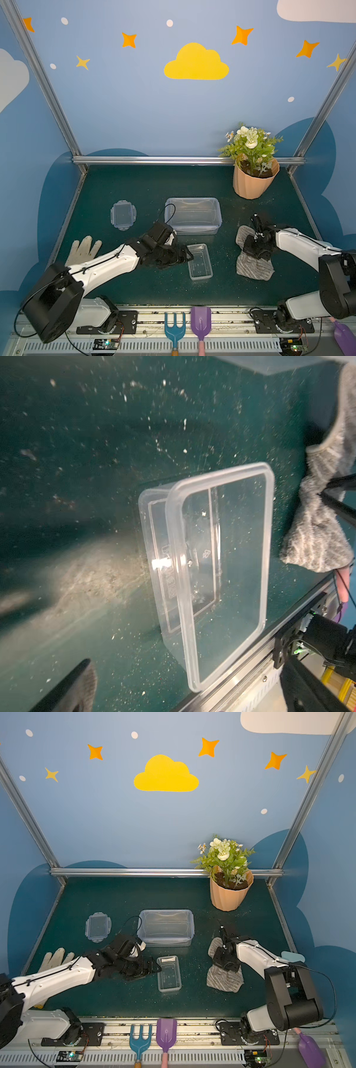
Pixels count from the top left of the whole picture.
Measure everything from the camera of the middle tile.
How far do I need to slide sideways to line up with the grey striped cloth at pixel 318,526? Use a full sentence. The arm's lateral step to align the jaws with the grey striped cloth at pixel 318,526 is 17.5 cm to the right.
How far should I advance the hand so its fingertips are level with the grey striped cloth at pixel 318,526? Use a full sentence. The approach depth from the fingertips to the grey striped cloth at pixel 318,526 is about 20.1 cm.
